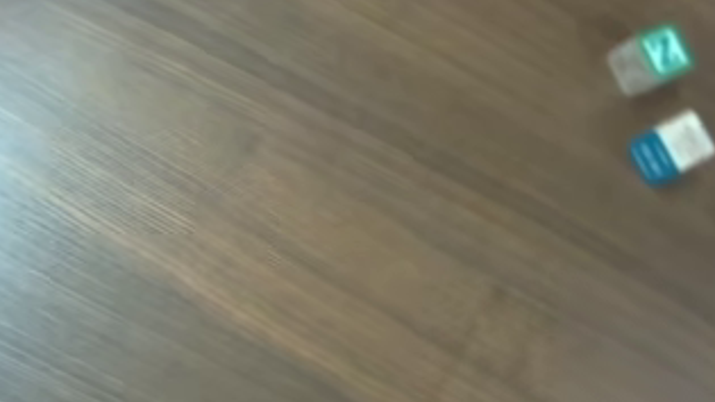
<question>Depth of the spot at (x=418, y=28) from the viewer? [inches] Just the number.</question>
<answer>18.7</answer>
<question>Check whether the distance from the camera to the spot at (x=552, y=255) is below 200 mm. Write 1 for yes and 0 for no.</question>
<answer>0</answer>
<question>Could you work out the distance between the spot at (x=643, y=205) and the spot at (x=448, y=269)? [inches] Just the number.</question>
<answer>5.5</answer>
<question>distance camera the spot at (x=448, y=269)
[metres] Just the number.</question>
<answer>0.442</answer>
